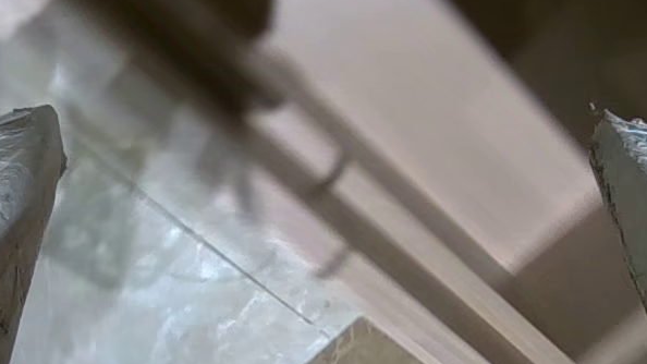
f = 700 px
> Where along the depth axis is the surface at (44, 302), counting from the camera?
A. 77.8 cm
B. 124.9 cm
A
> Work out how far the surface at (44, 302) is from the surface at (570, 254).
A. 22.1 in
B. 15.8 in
A
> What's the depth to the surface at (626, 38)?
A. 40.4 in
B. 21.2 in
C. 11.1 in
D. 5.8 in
B
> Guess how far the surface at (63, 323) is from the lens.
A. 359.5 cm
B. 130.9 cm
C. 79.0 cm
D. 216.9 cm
C
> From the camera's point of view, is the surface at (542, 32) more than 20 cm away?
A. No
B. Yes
B
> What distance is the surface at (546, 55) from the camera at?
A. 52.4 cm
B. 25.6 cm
A
